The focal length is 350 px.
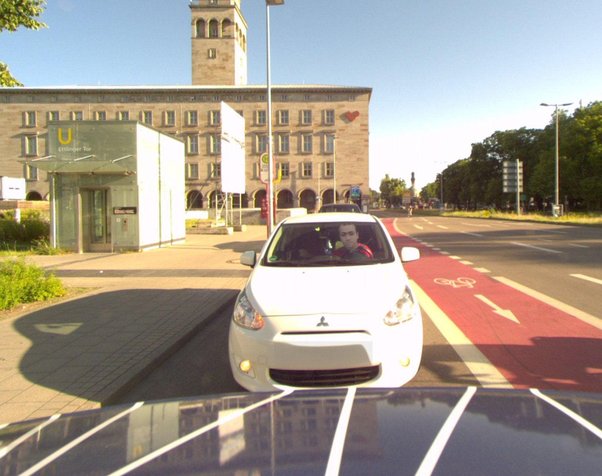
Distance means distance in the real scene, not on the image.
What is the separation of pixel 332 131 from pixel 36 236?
44.7m

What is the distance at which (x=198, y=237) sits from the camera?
18971 mm

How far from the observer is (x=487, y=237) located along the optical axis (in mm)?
15329

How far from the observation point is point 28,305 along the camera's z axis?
20.6ft

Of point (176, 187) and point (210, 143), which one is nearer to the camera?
point (176, 187)

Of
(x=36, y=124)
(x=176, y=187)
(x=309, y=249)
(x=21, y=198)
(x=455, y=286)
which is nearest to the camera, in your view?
(x=309, y=249)

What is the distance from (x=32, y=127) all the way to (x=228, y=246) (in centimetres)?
6222

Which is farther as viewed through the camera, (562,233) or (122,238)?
(562,233)

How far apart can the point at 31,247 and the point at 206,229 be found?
7.03 meters

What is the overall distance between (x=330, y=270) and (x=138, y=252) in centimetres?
955

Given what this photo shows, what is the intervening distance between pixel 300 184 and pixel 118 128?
147 ft

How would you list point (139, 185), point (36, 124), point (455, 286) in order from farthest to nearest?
point (36, 124), point (139, 185), point (455, 286)

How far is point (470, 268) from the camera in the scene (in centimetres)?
847

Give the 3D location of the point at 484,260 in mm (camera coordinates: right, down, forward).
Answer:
(5312, 637, 9622)

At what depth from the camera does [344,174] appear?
55024 millimetres

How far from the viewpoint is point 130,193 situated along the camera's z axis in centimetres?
1215

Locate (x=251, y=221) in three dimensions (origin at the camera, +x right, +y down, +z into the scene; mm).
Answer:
(-3645, -1355, 28880)

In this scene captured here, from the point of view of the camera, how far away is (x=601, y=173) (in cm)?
4729

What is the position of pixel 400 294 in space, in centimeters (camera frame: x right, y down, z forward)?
(91, 51, 315)

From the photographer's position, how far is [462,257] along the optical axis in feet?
33.4

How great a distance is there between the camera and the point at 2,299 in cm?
581

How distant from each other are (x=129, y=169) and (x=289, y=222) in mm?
17124

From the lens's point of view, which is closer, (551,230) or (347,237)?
(347,237)
